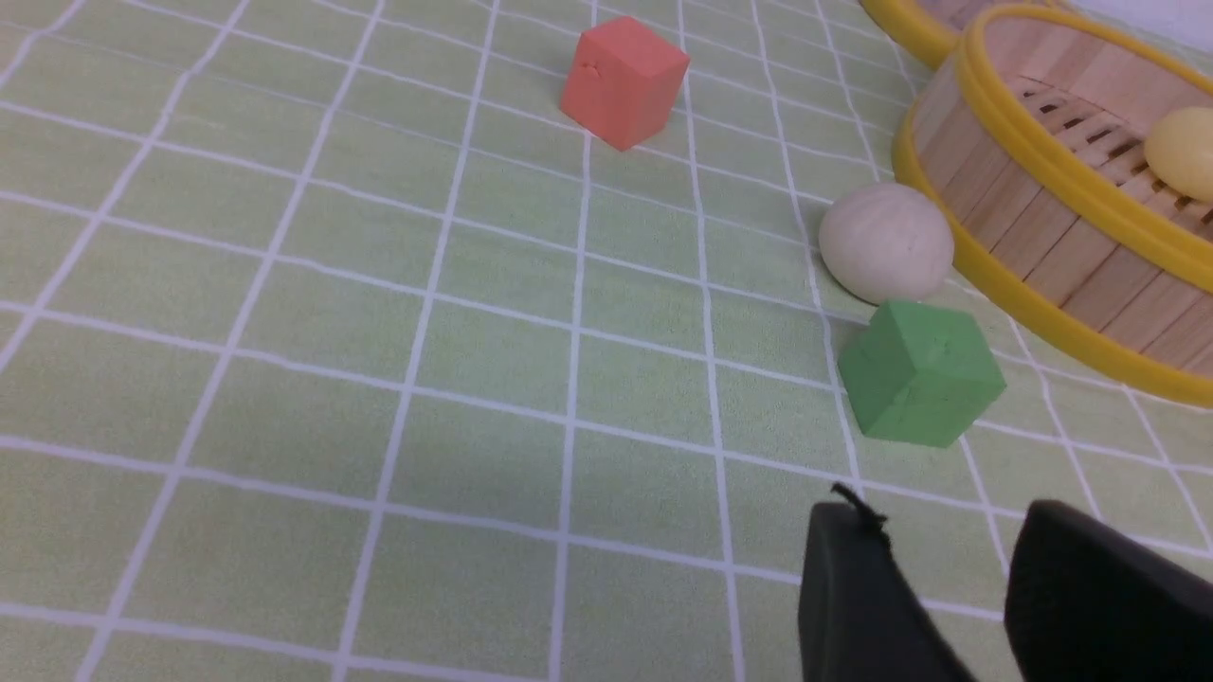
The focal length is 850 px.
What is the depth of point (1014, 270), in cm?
36.8
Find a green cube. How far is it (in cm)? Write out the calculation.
Position in the image: (924, 382)
Edges: (861, 429), (972, 318)
Span in pixels = √((972 − 861)² + (429 − 318)²) = 157 px
Actual span ≈ 5.4 cm
Distance = focal length × actual span ÷ span in pixels = 850 × 5.4 ÷ 157 = 29.2 cm
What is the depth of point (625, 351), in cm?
28.4
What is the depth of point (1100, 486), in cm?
32.2
